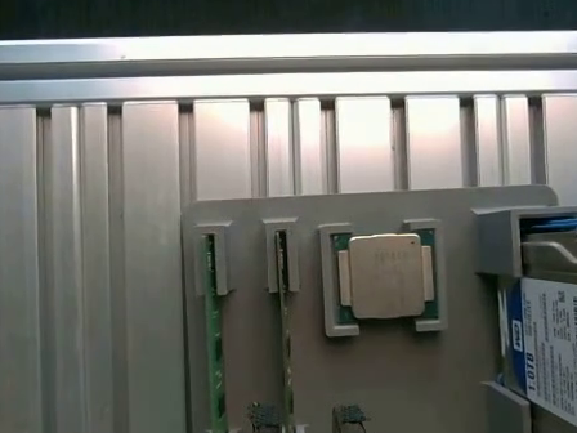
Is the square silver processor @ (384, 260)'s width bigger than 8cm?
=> Nope.
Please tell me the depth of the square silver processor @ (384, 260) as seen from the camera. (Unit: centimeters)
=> 26.3
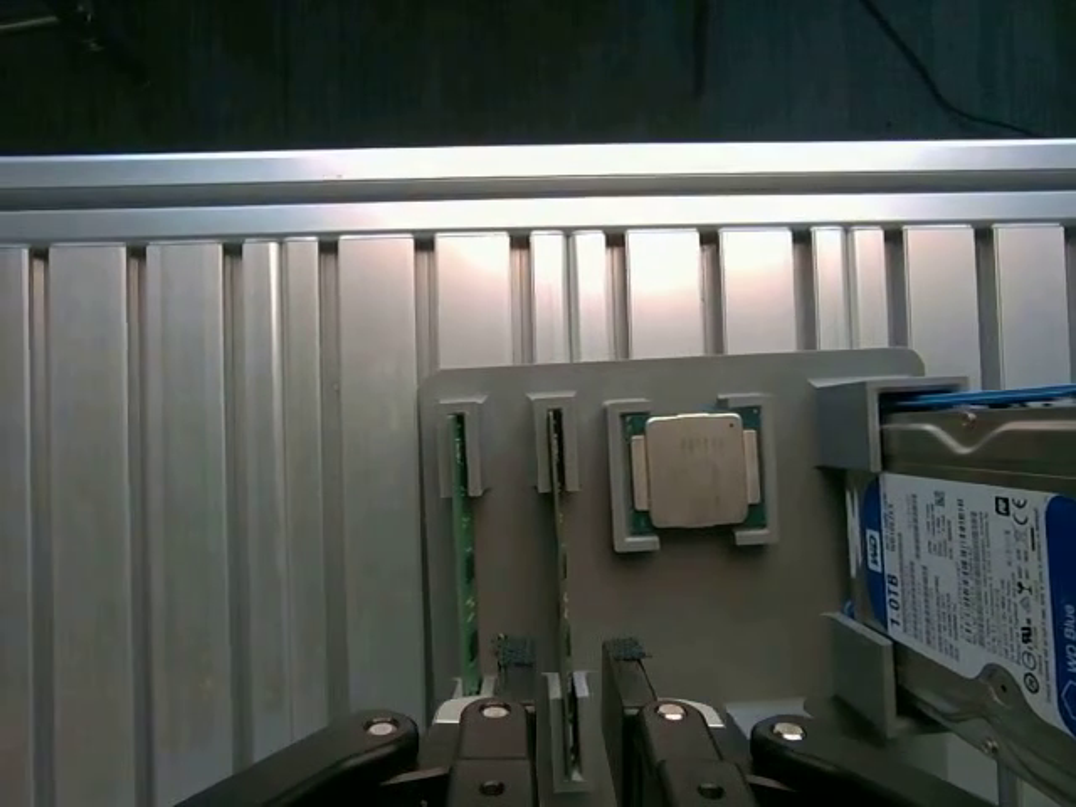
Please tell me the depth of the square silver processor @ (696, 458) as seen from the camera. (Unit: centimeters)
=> 25.4
